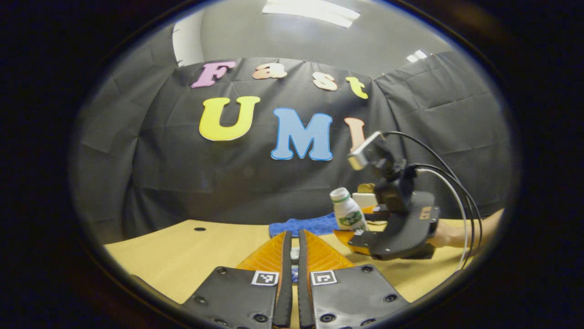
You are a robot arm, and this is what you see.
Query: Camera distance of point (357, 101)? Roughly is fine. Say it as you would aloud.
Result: Ninety-three centimetres
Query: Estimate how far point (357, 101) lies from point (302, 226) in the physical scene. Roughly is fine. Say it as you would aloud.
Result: One hundred one centimetres
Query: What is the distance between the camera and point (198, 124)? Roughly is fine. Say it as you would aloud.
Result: Sixty-seven centimetres
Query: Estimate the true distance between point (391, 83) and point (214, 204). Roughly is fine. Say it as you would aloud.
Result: One hundred sixty-three centimetres
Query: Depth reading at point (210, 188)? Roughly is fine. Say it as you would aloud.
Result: Sixty-six centimetres
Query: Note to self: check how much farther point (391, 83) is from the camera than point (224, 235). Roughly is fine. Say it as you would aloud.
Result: Thirty-three centimetres
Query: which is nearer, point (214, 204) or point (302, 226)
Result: Point (302, 226)
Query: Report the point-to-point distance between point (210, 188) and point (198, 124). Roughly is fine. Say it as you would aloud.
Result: Forty-two centimetres
